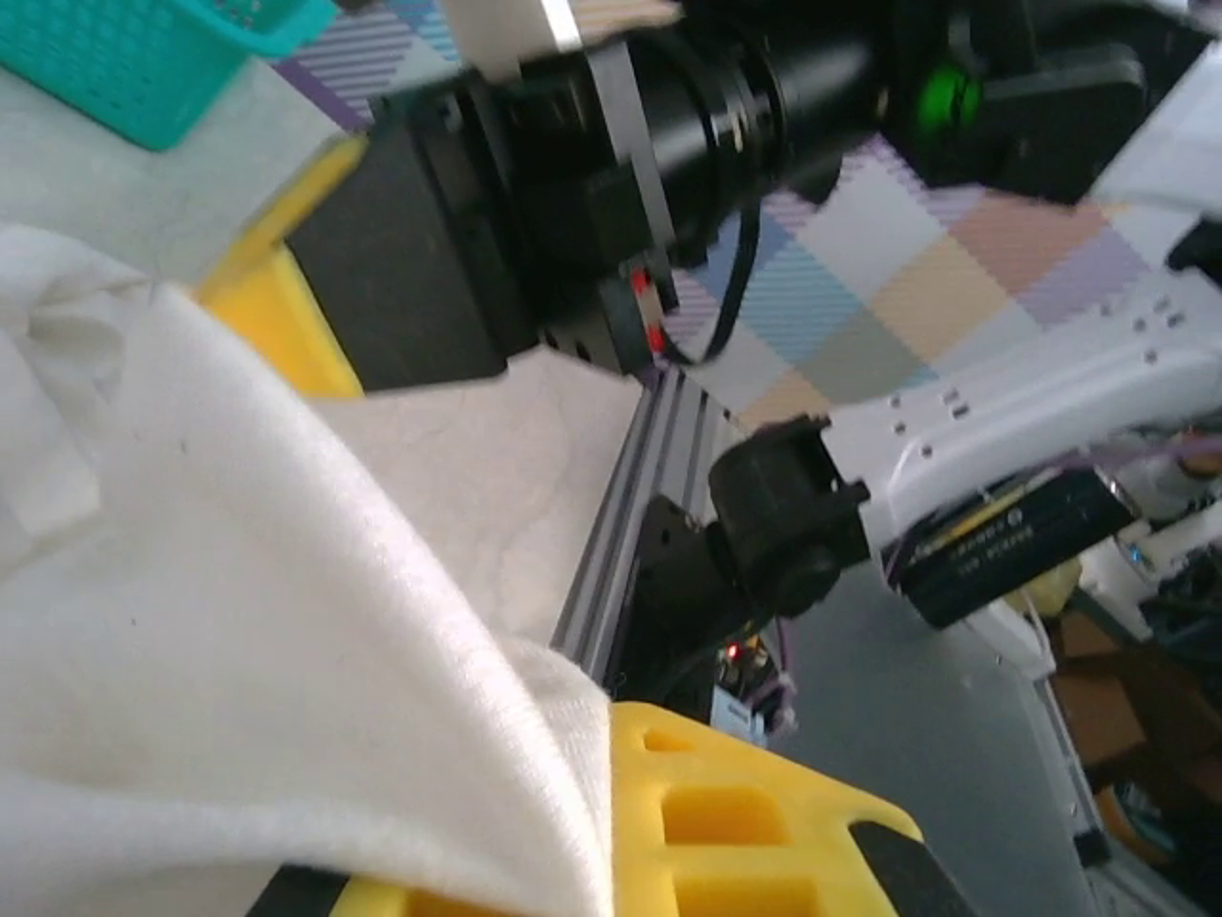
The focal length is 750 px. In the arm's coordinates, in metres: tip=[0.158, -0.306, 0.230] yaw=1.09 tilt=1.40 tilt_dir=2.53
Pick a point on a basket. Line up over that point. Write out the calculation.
Basket: at (142, 65)
Spot straight below the gripper: below the image
Error right in the image ~ -0.194 m
Error up in the image ~ 0.377 m
Image right, in the arm's axes = (cos(yaw), sin(yaw)) = (cos(1.09), sin(1.09)) = (0.462, 0.887)
Image up, in the arm's axes = (-sin(yaw), cos(yaw)) = (-0.887, 0.462)
Move = error right * image right + error up * image up = -0.194 * (0.462, 0.887) + 0.377 * (-0.887, 0.462) = (-0.424, 0.002) m
Goal = tip + move = (0.158, -0.306) + (-0.424, 0.002) = (-0.266, -0.304) m
Distance to move = sqrt((-0.424)**2 + 0.002**2) = 0.424 m
Lined up before moving (within 0.02 m)? 0.424 >= 0.02, so no
